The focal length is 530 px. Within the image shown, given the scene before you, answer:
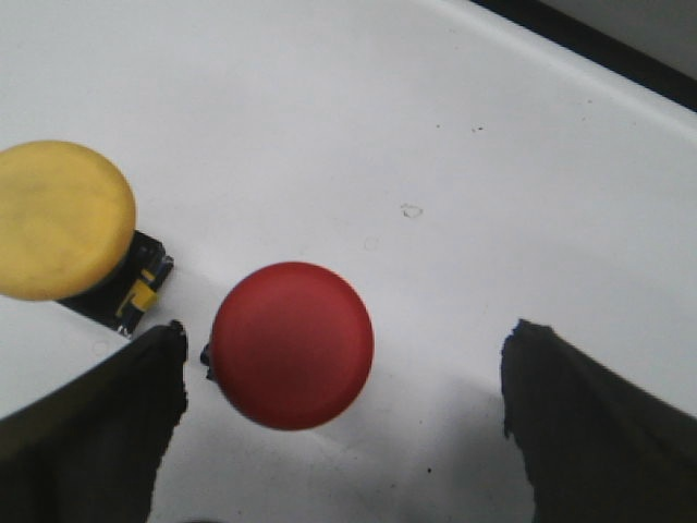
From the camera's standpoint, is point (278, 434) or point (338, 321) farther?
point (278, 434)

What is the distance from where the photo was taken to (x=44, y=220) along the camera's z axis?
0.122 m

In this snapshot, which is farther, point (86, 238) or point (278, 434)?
point (278, 434)

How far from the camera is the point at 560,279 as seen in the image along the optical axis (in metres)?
0.228

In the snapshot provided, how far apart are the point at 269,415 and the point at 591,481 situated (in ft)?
0.217

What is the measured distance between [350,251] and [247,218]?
42 mm

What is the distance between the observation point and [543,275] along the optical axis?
0.227 m

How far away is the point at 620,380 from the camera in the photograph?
3.40 inches

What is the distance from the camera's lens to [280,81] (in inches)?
9.08

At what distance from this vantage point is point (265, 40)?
0.235m

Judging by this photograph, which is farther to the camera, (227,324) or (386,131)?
(386,131)

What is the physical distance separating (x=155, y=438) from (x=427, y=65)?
0.663 feet

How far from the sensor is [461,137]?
0.785 feet

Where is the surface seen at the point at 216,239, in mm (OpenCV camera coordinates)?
(-51, 1, 204)

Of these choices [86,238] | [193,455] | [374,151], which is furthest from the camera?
[374,151]

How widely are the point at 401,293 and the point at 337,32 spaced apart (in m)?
0.123

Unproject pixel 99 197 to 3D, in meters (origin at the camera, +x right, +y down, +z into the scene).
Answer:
(-0.058, -0.009, 0.126)

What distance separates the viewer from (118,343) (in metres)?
0.187

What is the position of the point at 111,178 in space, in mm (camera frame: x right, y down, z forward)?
(-57, -14, 128)

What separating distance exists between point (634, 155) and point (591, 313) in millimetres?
84

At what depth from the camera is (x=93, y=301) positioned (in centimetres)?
15.4

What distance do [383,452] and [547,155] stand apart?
0.149 m

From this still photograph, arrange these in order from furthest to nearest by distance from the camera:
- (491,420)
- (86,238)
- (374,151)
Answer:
1. (374,151)
2. (491,420)
3. (86,238)
